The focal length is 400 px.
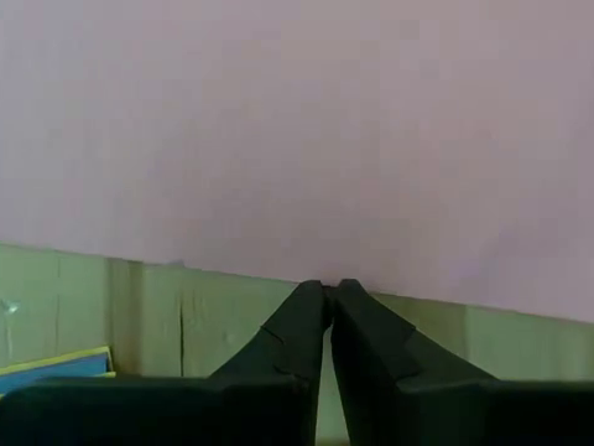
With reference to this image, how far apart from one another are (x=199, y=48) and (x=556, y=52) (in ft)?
0.339

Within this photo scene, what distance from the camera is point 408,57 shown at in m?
0.113

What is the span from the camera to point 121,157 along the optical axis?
3.89 inches

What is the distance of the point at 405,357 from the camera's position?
2.52 inches

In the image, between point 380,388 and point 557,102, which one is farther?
point 557,102

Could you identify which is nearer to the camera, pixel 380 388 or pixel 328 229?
pixel 380 388

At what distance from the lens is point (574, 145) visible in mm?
120

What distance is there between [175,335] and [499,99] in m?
0.111

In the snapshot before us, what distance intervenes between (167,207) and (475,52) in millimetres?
96

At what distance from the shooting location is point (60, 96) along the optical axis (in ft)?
0.317

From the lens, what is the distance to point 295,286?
0.106 metres

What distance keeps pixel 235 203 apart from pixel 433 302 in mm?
61

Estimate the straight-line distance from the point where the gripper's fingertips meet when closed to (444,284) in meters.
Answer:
0.035

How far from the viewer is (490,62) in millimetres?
117

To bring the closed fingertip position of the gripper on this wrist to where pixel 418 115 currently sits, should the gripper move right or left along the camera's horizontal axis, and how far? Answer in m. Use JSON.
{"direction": "right", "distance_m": 0.027}

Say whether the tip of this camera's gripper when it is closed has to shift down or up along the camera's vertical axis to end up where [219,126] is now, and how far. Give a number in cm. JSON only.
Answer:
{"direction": "up", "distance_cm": 4.5}

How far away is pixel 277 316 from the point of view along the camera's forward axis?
0.079 metres

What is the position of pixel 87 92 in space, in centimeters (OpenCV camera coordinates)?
(-5.2, -3.3, 9.8)

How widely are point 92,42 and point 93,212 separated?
0.042m

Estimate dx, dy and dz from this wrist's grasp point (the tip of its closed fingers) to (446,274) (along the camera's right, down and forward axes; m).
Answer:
(0.035, -0.006, 0.003)

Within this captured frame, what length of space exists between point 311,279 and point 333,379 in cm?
2.7

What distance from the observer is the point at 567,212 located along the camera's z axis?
120 millimetres

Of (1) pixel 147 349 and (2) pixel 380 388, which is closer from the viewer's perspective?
(2) pixel 380 388

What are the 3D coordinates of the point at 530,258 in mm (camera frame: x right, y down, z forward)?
(67, 10, 117)

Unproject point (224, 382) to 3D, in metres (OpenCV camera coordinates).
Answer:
(-0.006, 0.014, 0.034)
